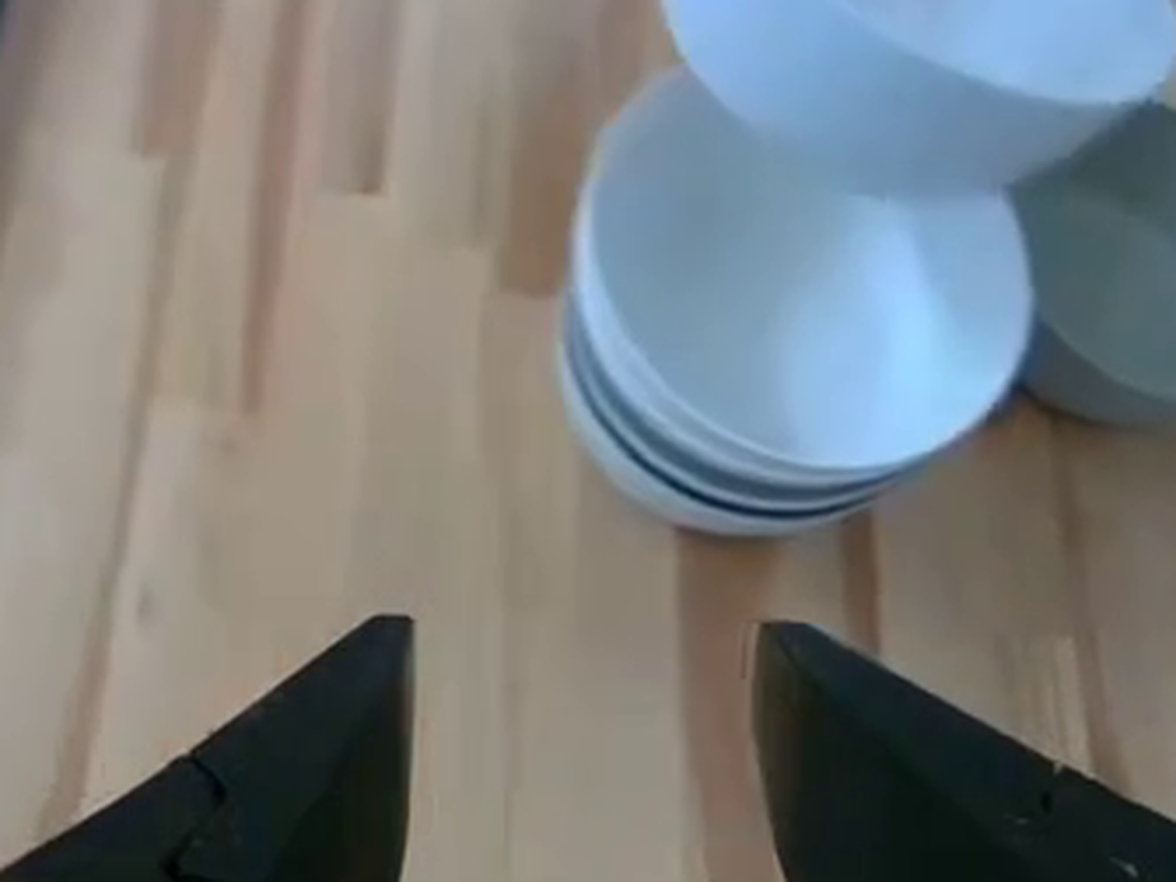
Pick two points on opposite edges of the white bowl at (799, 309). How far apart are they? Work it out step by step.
Real span ≈ 15.2 cm
Edge pixels: (579, 223), (1006, 388)
Apparent span = √((1006 − 579)² + (388 − 223)²) = 458 px
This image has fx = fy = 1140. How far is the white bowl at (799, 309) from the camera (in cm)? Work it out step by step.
Distance = focal length × real span / apparent span = 1140 × 15.2 / 458 = 37.8 cm
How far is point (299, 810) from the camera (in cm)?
6.7
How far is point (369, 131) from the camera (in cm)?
53.2
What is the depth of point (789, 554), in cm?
48.7
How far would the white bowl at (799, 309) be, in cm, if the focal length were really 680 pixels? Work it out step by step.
Distance = focal length × real span / apparent span = 680 × 15.2 / 458 = 22.6 cm
